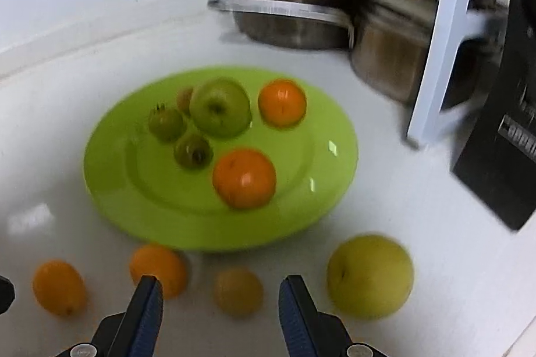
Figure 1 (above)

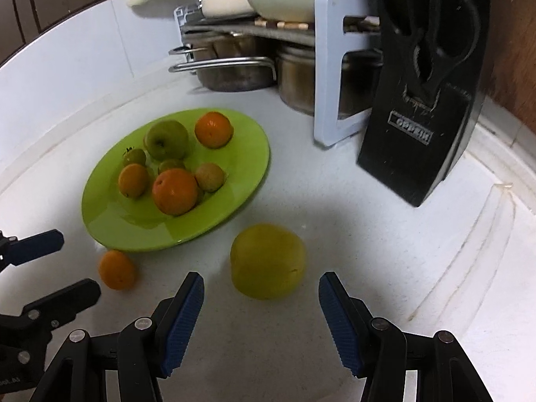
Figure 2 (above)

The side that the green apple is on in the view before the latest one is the right.
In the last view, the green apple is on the left.
